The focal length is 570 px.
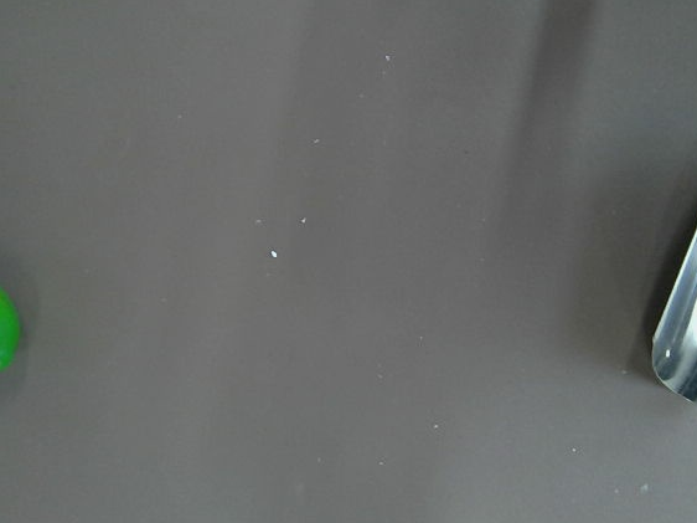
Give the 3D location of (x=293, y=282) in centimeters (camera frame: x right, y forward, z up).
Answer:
(-2.9, 29.8, -1.1)

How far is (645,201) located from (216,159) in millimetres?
220

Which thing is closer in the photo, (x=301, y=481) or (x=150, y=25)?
(x=301, y=481)

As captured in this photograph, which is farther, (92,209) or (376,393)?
(92,209)

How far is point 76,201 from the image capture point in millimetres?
317

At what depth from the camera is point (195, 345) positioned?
30.2 centimetres

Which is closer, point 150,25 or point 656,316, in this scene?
point 656,316

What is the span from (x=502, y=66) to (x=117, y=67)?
209 mm

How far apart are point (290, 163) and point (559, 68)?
0.146 metres

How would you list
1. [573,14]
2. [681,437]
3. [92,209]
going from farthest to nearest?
[92,209] > [573,14] > [681,437]

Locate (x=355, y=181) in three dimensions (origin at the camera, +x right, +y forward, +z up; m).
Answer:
(0.004, 0.298, 0.041)

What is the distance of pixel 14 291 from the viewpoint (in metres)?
0.318

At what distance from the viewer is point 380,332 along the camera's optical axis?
290 mm

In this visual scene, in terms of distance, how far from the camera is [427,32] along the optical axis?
0.300 m

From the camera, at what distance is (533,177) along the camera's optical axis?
28.7 centimetres

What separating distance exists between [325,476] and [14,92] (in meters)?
0.273

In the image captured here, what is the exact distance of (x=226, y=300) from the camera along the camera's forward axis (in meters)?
0.302

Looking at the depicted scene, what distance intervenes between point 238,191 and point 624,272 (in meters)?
0.200

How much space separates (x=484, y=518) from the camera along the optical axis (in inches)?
10.90

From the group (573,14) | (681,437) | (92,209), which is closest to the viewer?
(681,437)

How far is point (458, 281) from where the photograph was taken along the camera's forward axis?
0.288m

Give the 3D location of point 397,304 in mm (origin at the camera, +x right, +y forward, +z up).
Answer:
(25, 290, -22)

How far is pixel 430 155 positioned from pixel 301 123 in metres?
0.070
